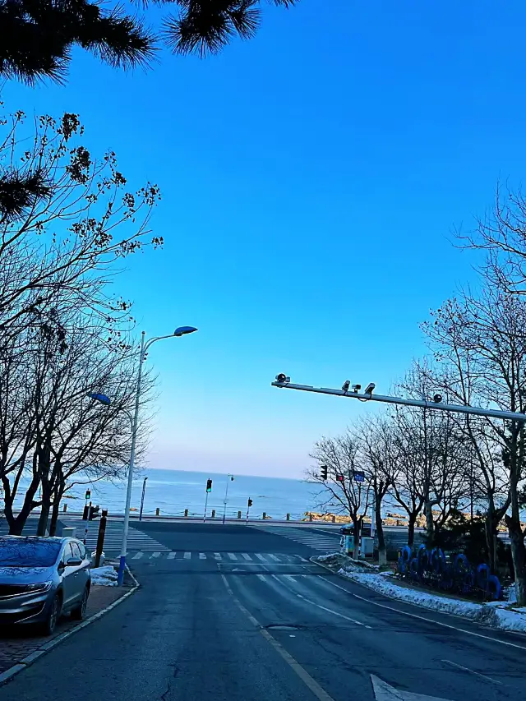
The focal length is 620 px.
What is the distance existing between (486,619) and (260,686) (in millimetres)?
13700

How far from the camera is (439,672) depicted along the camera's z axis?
29.8ft

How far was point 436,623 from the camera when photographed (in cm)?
1717

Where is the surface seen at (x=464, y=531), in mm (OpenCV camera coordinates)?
(10447, 9361, 31844)

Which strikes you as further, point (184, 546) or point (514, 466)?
point (184, 546)

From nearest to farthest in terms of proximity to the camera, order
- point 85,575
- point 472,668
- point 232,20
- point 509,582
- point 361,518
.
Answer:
1. point 232,20
2. point 472,668
3. point 85,575
4. point 509,582
5. point 361,518

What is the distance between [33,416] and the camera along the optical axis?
738 inches

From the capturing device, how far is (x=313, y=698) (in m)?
6.98

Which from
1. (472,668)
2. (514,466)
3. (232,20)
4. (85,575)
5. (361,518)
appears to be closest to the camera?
(232,20)

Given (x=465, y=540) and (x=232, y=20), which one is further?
(x=465, y=540)

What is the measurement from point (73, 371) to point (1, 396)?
3.48m

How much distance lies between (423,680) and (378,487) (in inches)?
1304

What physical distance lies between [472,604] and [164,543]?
3118cm

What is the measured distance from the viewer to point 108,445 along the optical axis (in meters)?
25.4

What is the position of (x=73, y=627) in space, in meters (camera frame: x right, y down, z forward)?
(-3.62, 5.30, 11.77)

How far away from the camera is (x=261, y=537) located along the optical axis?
179 ft

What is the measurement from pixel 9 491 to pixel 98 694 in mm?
16488

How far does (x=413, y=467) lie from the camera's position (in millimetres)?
32781

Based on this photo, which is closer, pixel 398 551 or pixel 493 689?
pixel 493 689

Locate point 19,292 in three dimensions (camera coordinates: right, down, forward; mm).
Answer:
(-4176, -986, 10539)

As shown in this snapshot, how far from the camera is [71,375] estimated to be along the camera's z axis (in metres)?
21.0

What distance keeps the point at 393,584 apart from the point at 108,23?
92.4 feet

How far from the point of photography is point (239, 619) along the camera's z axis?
15.7 meters
